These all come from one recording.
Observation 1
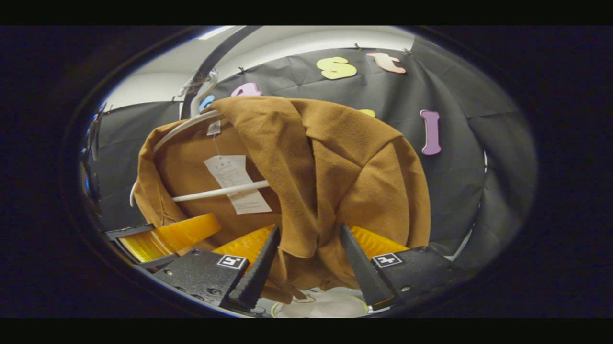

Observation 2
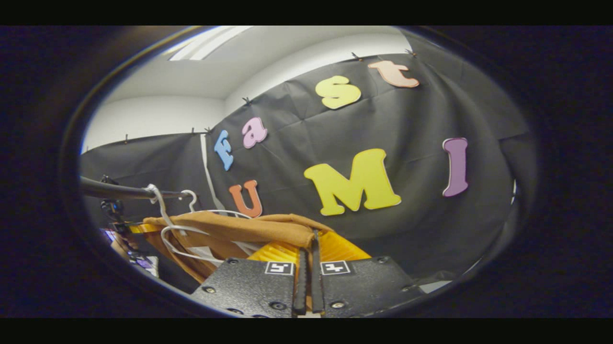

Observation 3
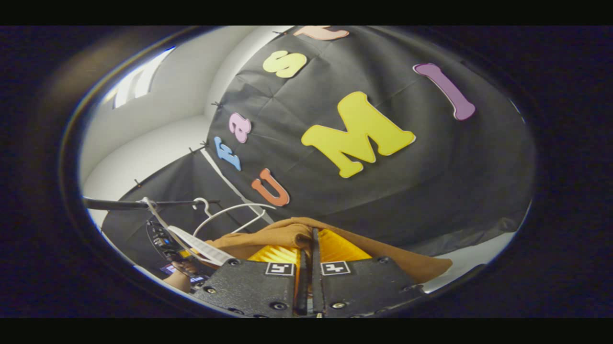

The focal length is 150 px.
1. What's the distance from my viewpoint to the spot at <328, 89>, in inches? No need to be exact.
Seen from the camera, the spot at <328, 89> lies at a depth of 16 inches.
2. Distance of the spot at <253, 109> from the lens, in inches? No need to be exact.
The spot at <253, 109> has a depth from the camera of 24 inches.
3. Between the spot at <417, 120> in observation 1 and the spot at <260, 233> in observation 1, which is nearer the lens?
Measured from the camera, the closer of the spot at <260, 233> in observation 1 and the spot at <417, 120> in observation 1 is the spot at <260, 233> in observation 1.
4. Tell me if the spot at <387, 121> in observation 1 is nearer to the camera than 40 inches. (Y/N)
Y.
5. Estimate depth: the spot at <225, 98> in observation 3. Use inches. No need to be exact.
Relative to the camera, the spot at <225, 98> in observation 3 sits at a depth of 24 inches.
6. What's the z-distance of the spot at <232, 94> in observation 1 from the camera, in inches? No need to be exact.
The z-distance from the camera to the spot at <232, 94> in observation 1 is 22 inches.
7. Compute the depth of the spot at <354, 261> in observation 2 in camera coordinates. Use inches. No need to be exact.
In camera coordinates, the spot at <354, 261> in observation 2 has a depth of 3 inches.
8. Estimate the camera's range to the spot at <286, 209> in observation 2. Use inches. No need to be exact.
Seen from the camera, the spot at <286, 209> in observation 2 lies at a depth of 31 inches.
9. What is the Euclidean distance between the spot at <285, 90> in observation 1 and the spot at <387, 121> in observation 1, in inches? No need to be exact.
The distance from the spot at <285, 90> in observation 1 to the spot at <387, 121> in observation 1 is 22 inches.
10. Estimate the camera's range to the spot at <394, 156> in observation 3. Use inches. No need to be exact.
The camera sees the spot at <394, 156> in observation 3 at a depth of 18 inches.
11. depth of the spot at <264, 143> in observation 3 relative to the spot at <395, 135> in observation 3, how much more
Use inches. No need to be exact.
From the viewpoint, the spot at <264, 143> in observation 3 is farther than the spot at <395, 135> in observation 3 by approximately 12 inches.
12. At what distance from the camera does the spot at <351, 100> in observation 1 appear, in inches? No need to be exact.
In camera coordinates, the spot at <351, 100> in observation 1 has a depth of 21 inches.
